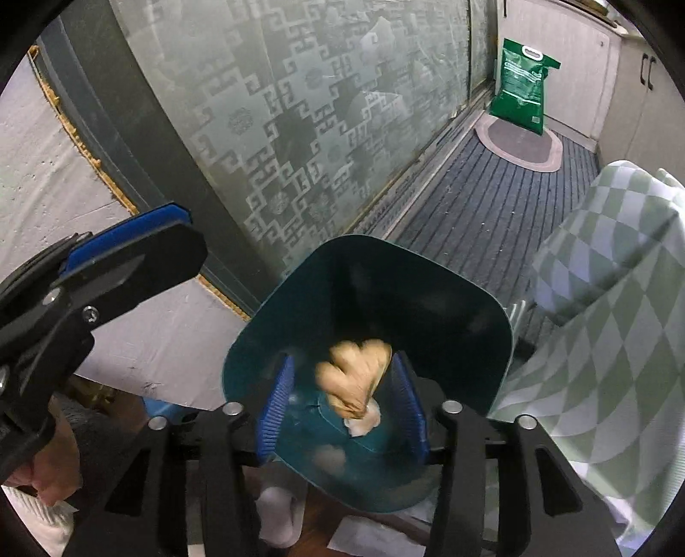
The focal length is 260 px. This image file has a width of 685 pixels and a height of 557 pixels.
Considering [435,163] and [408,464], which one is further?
[435,163]

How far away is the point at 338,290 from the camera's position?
333 mm

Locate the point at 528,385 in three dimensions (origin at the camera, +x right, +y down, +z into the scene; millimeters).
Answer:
(159, 82, 172)

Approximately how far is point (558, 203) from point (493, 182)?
0.240 meters

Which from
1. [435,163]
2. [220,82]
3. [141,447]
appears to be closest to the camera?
[141,447]

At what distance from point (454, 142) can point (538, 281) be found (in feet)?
2.163

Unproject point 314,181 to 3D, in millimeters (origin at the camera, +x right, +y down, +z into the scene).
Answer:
(-36, -144, 329)

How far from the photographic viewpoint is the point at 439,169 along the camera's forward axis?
0.654m

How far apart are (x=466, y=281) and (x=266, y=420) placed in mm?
202

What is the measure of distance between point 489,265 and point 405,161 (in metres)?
0.302

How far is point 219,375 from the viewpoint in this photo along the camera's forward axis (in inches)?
11.02

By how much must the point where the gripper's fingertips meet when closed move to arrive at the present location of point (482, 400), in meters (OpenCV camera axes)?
(0.123, 0.061, 0.063)

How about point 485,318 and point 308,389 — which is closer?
point 485,318

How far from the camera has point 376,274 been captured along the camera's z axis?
0.301 metres

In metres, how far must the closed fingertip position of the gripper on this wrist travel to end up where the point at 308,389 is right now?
0.310

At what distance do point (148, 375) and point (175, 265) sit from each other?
8.53 inches

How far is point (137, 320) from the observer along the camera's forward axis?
167 mm

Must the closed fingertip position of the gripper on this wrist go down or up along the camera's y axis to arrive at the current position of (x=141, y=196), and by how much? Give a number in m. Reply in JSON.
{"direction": "up", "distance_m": 0.103}

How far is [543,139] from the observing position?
74.8 cm

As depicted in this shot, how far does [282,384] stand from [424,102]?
0.615 metres

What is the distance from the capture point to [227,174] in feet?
0.723

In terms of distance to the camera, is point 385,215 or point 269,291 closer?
point 269,291

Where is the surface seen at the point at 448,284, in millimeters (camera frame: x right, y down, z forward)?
(101, -5, 234)

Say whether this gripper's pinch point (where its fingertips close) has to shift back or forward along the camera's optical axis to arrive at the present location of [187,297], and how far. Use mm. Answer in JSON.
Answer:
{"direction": "forward", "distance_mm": 77}

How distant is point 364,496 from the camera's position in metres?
0.180

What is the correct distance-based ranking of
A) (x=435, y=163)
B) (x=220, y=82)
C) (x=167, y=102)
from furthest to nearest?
1. (x=435, y=163)
2. (x=220, y=82)
3. (x=167, y=102)

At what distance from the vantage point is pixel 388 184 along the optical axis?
507 mm
